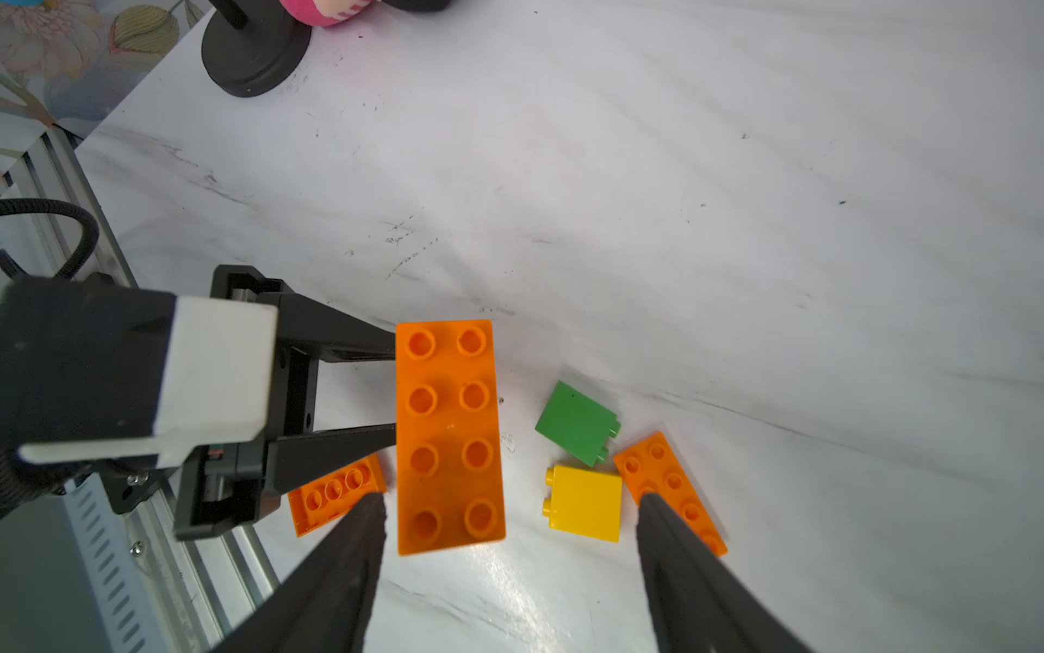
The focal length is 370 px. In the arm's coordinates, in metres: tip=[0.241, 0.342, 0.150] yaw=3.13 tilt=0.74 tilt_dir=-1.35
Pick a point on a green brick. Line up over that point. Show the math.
Green brick: at (576, 420)
Where the gripper would land: (557, 459)
Error right in the image ≈ 0.014 m
Error up in the image ≈ 0.022 m
Image right, in the arm's axes = (cos(yaw), sin(yaw)) = (cos(3.13), sin(3.13)) = (-1.000, 0.012)
Image up, in the arm's axes = (-sin(yaw), cos(yaw)) = (-0.012, -1.000)
Move = error right × image right + error up × image up = 0.014 × (-1.000, 0.012) + 0.022 × (-0.012, -1.000) = (-0.014, -0.022) m
Goal = tip + move = (0.241, 0.342) + (-0.014, -0.022) = (0.227, 0.320) m
Distance to move = √((-0.014)² + (-0.022)²) = 0.026 m
Lined up before the move (within 0.02 m)? 0.026 ≥ 0.02, so no
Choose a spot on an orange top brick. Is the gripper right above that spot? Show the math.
Orange top brick: at (448, 435)
Where the gripper would land: (557, 459)
Error right in the image ≈ -0.020 m
Error up in the image ≈ 0.019 m
Image right, in the arm's axes = (cos(yaw), sin(yaw)) = (cos(3.13), sin(3.13)) = (-1.000, 0.012)
Image up, in the arm's axes = (-sin(yaw), cos(yaw)) = (-0.012, -1.000)
Move = error right × image right + error up × image up = -0.020 × (-1.000, 0.012) + 0.019 × (-0.012, -1.000) = (0.020, -0.019) m
Goal = tip + move = (0.241, 0.342) + (0.020, -0.019) = (0.261, 0.323) m
Distance to move = √(0.020² + (-0.019)²) = 0.028 m
Lined up (within 0.02 m)? 0.028 ≥ 0.02, so no
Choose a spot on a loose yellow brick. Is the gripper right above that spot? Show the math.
Loose yellow brick: at (584, 503)
Where the gripper would land: (557, 459)
Error right in the image ≈ 0.016 m
Error up in the image ≈ -0.020 m
Image right, in the arm's axes = (cos(yaw), sin(yaw)) = (cos(3.13), sin(3.13)) = (-1.000, 0.012)
Image up, in the arm's axes = (-sin(yaw), cos(yaw)) = (-0.012, -1.000)
Move = error right × image right + error up × image up = 0.016 × (-1.000, 0.012) + (-0.020) × (-0.012, -1.000) = (-0.016, 0.020) m
Goal = tip + move = (0.241, 0.342) + (-0.016, 0.020) = (0.225, 0.362) m
Distance to move = √((-0.016)² + 0.020²) = 0.026 m
Lined up (within 0.02 m)? 0.026 ≥ 0.02, so no
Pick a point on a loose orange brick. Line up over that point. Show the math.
Loose orange brick: at (661, 469)
Where the gripper would land: (557, 459)
Error right in the image ≈ 0.059 m
Error up in the image ≈ -0.002 m
Image right, in the arm's axes = (cos(yaw), sin(yaw)) = (cos(3.13), sin(3.13)) = (-1.000, 0.012)
Image up, in the arm's axes = (-sin(yaw), cos(yaw)) = (-0.012, -1.000)
Move = error right × image right + error up × image up = 0.059 × (-1.000, 0.012) + (-0.002) × (-0.012, -1.000) = (-0.059, 0.003) m
Goal = tip + move = (0.241, 0.342) + (-0.059, 0.003) = (0.182, 0.345) m
Distance to move = √((-0.059)² + 0.003²) = 0.059 m
Lined up before the move (within 0.02 m)? 0.059 ≥ 0.02, so no
